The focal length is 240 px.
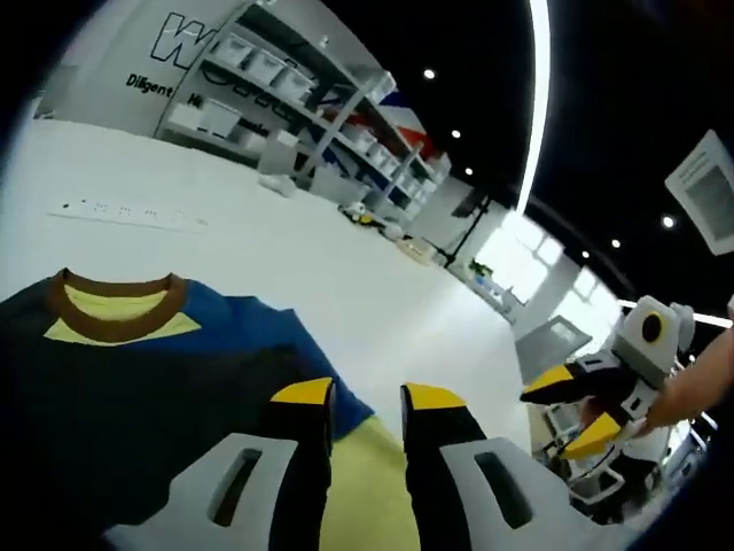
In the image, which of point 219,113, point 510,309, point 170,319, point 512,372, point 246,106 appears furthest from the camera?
point 510,309

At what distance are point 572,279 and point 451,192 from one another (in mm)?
3752

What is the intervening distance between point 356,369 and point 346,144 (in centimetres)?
258.5

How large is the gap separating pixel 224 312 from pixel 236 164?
0.841 meters

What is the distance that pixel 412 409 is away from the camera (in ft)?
0.270

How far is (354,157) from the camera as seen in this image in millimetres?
3242

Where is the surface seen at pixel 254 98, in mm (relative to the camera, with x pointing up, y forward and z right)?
(1785, 1769, -1194)

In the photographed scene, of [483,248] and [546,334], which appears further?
[483,248]

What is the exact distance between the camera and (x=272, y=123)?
213.7 cm

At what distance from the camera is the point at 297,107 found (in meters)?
1.659

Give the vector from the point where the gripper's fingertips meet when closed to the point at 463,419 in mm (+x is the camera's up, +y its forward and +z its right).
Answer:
(-1, -53, 36)

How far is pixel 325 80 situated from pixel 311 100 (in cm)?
29.3

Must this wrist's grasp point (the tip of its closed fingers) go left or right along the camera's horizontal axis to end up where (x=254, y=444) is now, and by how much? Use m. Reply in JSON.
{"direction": "left", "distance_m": 0.033}

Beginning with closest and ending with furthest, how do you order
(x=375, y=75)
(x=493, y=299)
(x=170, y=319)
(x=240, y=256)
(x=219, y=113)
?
(x=170, y=319)
(x=240, y=256)
(x=219, y=113)
(x=375, y=75)
(x=493, y=299)

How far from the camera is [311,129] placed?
248.4 cm

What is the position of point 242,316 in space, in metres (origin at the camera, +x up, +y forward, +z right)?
(-0.039, 0.206, -0.123)

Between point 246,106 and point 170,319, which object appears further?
point 246,106

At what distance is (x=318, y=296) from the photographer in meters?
0.341

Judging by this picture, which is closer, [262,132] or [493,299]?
[262,132]

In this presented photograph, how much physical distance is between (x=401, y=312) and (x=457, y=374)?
165mm

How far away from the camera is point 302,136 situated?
2.528 meters

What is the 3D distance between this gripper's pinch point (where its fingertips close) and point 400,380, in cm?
17.7

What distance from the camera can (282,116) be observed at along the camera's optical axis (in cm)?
216.8

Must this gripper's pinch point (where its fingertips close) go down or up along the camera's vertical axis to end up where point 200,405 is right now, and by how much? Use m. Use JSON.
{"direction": "down", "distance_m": 0.034}

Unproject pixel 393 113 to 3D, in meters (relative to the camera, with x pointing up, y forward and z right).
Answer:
(2.612, 3.313, 0.357)

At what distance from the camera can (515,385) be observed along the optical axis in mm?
490

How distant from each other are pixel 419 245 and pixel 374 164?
1.819m
